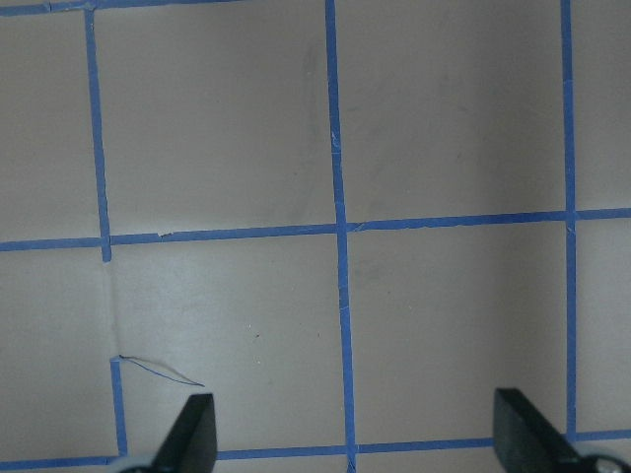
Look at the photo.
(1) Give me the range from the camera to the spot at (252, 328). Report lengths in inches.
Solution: 19.1
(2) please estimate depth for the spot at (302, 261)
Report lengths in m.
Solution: 0.480
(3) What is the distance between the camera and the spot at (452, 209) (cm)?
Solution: 47.6
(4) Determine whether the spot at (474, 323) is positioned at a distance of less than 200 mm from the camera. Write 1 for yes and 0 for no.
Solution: 0
